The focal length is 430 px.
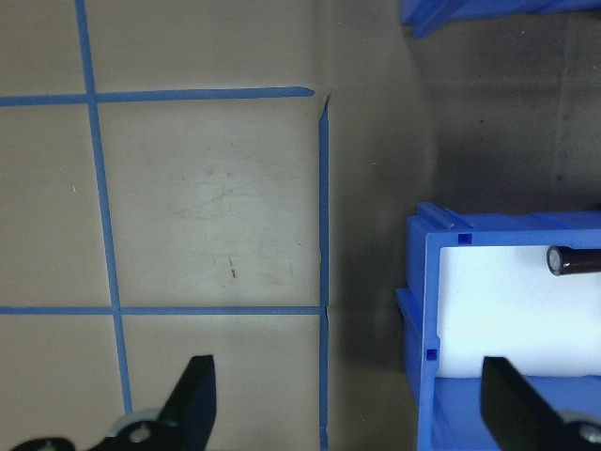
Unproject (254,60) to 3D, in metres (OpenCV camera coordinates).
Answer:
(-0.050, -0.165, 0.435)

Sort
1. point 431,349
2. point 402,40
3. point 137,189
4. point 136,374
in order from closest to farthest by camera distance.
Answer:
point 431,349 → point 402,40 → point 137,189 → point 136,374

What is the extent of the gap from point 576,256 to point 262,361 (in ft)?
1.124

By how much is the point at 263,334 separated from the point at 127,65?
323 millimetres

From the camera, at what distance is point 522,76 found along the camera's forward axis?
0.426 m

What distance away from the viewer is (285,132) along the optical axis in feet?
1.472

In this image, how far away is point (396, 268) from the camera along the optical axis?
1.559 feet

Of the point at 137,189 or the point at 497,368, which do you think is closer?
the point at 497,368

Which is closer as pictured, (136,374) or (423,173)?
(423,173)

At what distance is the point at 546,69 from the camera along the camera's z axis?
424 millimetres

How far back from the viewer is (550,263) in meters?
0.425

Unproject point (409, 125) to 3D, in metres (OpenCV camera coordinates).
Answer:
(0.107, -0.102, 0.441)

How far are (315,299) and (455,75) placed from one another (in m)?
0.275

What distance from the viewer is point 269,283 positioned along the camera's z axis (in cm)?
48.6

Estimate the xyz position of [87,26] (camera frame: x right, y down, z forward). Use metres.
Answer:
(-0.217, -0.200, 0.435)

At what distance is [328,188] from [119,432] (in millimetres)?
379

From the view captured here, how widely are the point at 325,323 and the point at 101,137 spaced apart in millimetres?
315

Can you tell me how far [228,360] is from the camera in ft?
1.671

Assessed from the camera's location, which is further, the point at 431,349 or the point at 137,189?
the point at 137,189

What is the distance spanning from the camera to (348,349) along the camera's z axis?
499mm

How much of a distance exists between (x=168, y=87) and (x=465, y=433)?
1.418 ft

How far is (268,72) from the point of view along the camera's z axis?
0.437m

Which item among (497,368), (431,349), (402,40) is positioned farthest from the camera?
(402,40)
